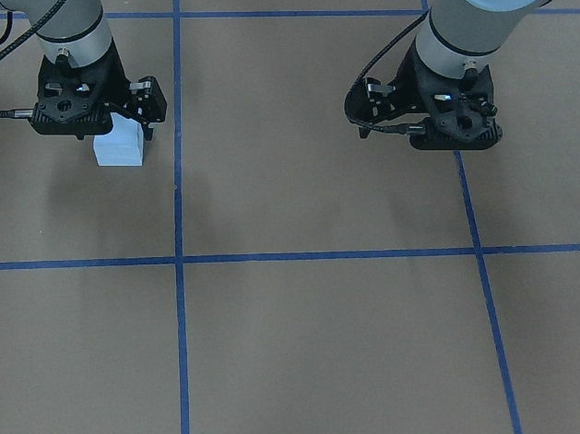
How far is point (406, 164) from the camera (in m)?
0.912
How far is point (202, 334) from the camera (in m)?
0.795
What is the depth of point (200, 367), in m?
0.780
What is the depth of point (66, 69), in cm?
66.6
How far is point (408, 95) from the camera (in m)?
0.679
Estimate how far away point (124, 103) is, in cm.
76.7
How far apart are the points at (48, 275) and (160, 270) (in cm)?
14.4
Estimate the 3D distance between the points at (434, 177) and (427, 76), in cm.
29.2
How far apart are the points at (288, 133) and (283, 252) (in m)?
0.182
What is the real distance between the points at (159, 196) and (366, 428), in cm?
39.2
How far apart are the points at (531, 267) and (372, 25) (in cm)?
43.3
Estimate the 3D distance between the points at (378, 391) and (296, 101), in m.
0.416
